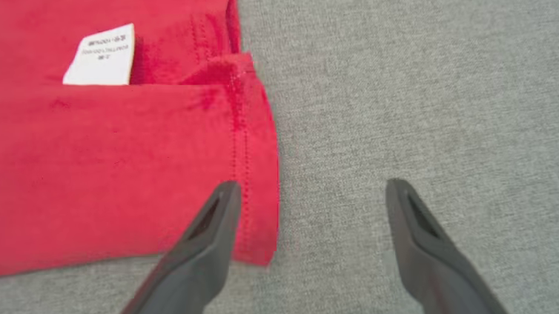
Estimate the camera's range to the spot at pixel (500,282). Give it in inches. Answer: about 5.4 in
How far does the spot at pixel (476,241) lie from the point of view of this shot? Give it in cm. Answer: about 14.2 cm
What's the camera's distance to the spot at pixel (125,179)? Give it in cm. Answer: about 14.4 cm
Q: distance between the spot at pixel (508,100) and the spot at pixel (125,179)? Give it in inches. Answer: about 6.5 in
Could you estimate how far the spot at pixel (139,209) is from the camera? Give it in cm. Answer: about 14.1 cm
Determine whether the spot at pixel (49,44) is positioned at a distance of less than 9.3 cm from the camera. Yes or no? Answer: no
